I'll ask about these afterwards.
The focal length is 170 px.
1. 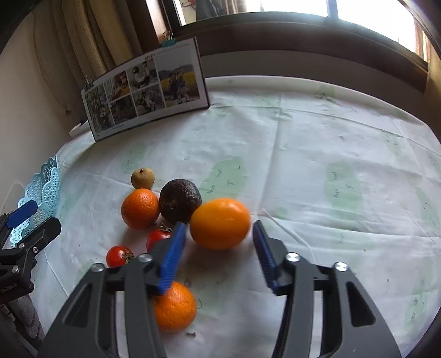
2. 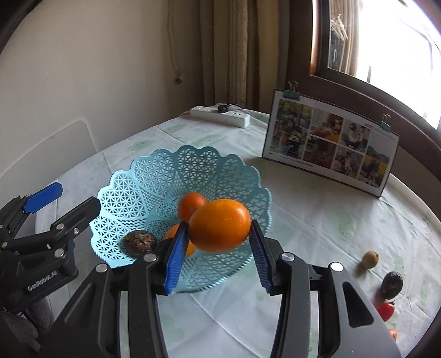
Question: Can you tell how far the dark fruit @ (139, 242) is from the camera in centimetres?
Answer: 16.3 centimetres.

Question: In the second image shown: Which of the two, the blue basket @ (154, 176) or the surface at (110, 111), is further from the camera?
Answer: The surface at (110, 111).

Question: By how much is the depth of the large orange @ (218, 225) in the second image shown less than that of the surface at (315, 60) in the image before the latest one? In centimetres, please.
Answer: 29.4 centimetres.

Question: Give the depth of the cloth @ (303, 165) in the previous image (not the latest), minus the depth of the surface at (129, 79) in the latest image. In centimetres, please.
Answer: -38.0 centimetres.

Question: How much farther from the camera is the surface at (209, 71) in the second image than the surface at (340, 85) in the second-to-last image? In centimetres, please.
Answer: 28.7 centimetres.

